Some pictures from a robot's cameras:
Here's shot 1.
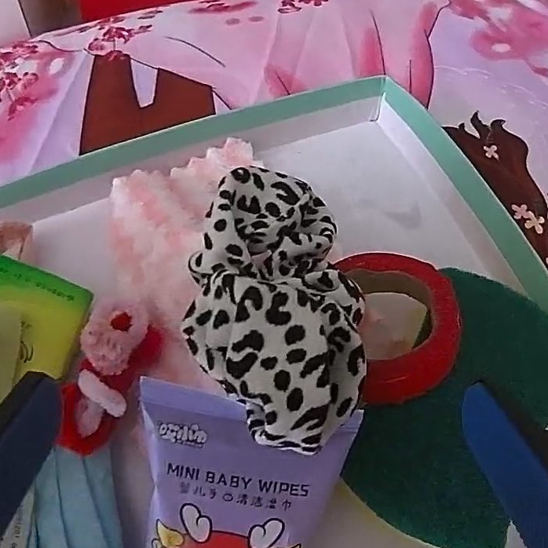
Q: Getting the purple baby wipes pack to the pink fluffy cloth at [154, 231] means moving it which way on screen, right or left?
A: left
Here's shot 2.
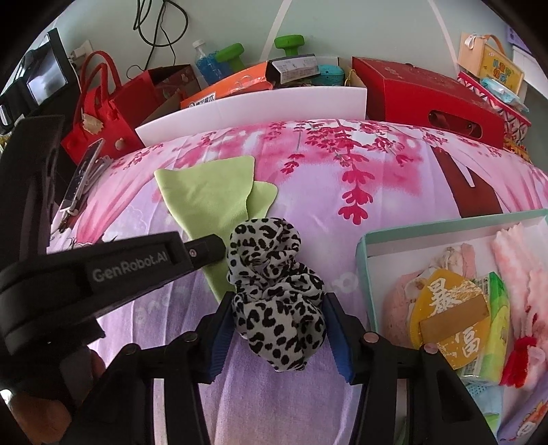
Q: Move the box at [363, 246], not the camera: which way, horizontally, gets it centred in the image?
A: left
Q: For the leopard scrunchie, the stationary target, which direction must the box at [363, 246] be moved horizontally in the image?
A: left
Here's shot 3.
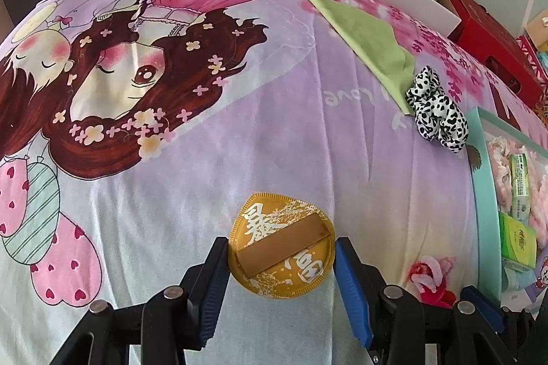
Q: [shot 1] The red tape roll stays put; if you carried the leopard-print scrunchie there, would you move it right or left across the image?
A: right
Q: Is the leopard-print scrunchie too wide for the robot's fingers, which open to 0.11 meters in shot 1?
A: no
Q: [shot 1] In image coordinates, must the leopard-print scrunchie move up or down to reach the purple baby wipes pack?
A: down
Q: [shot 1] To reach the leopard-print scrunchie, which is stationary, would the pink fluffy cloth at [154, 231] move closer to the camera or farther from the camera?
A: closer
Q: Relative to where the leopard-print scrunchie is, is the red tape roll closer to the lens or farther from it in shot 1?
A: farther
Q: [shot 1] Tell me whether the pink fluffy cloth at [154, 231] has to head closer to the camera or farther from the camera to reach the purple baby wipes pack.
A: closer
